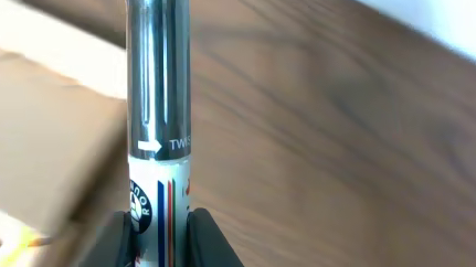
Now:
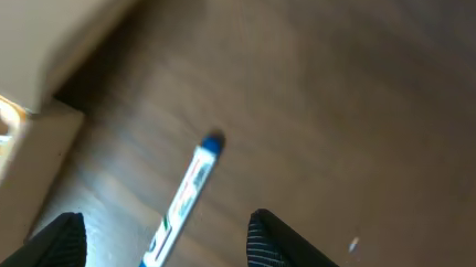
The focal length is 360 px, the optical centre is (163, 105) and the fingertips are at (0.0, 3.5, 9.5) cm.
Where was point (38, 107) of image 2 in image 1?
[56, 230]
